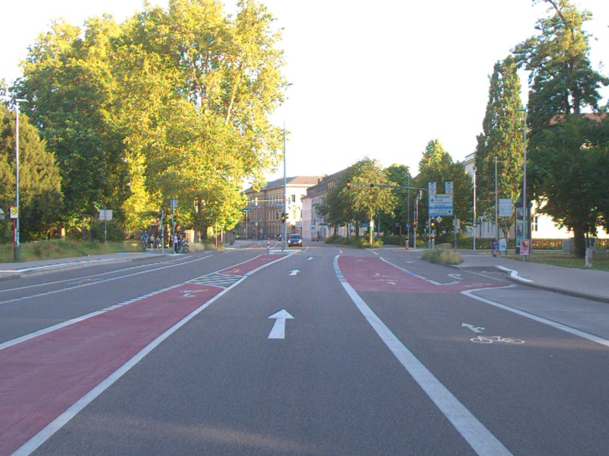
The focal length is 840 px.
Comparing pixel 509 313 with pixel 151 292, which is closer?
pixel 509 313

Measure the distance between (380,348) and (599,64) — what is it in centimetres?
4993

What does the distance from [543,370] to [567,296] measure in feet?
41.5

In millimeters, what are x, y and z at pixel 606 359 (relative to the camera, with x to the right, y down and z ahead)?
(3723, 1547, 10320)

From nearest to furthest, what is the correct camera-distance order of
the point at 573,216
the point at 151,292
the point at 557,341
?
the point at 557,341 → the point at 151,292 → the point at 573,216

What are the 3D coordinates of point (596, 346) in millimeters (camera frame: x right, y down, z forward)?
(4067, 1568, 11655)

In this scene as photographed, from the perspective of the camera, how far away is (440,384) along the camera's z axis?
8.48 metres

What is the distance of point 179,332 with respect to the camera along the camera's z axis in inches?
495

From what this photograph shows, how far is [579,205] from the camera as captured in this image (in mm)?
48505

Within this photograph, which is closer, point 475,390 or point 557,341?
point 475,390

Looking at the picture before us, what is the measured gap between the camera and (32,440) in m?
6.06

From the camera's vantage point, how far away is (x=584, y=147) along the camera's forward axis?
168ft

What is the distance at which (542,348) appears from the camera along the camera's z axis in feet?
37.1

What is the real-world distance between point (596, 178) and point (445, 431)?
44415mm

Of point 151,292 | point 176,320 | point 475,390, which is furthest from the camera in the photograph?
point 151,292

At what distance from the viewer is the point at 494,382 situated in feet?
28.4

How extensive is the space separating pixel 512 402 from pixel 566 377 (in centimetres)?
168

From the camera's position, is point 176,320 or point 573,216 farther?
point 573,216

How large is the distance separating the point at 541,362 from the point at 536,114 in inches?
1987

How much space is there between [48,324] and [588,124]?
158 ft

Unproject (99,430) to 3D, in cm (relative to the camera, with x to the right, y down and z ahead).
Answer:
(-157, 148, 649)

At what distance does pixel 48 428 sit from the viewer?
6.36 meters

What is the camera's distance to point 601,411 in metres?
7.27
